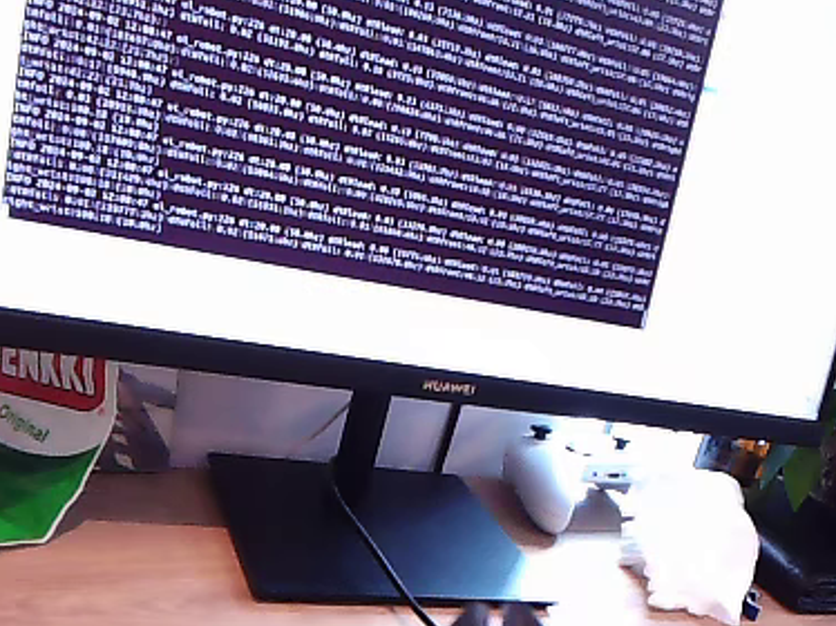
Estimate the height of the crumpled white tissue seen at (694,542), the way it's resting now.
Approx. 0.062 metres

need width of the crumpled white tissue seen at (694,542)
Approx. 0.090 metres

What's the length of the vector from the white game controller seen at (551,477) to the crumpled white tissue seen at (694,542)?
Approx. 0.109 metres

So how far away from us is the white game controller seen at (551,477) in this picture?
Approx. 0.718 metres

